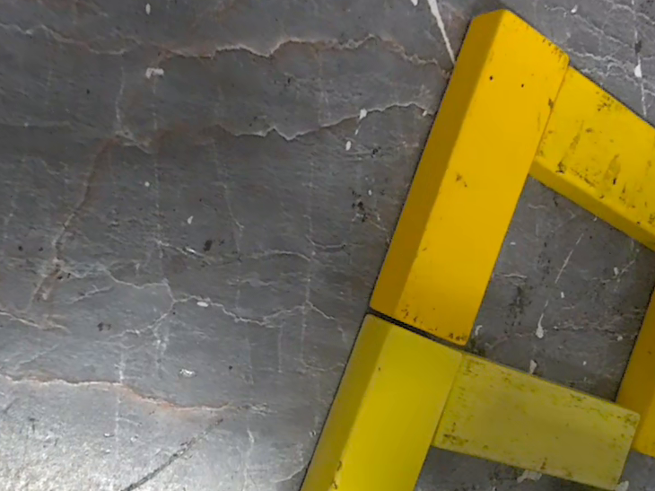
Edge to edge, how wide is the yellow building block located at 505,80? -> That'd be about 3.2cm.
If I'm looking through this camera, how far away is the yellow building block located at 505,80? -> Approximately 17.6cm.
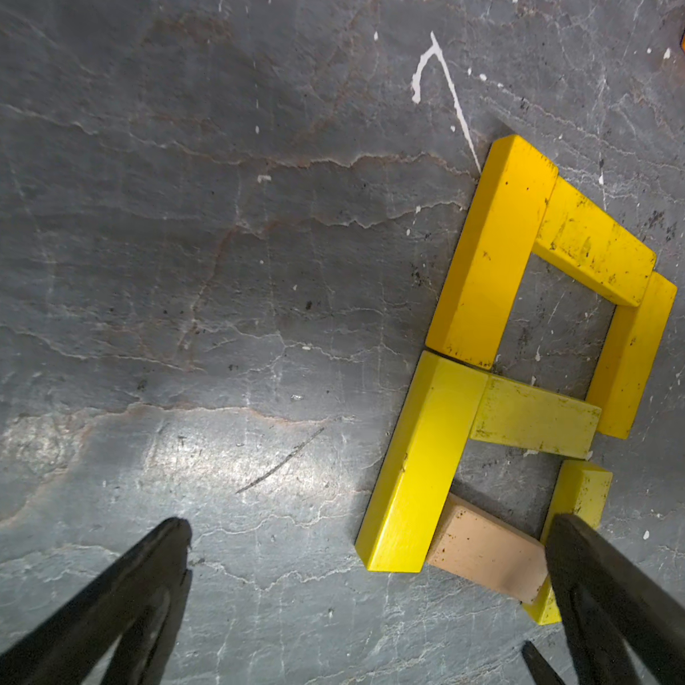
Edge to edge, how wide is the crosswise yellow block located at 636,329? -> That'd be about 3.2cm.
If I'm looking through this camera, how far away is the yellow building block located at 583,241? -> Approximately 18.4cm.
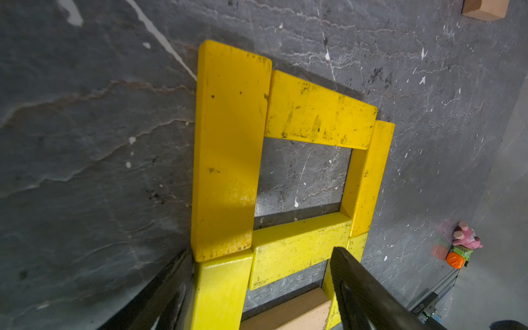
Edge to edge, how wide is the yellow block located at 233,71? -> That'd be about 3.0cm.
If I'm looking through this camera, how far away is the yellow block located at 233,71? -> Approximately 7.5cm.
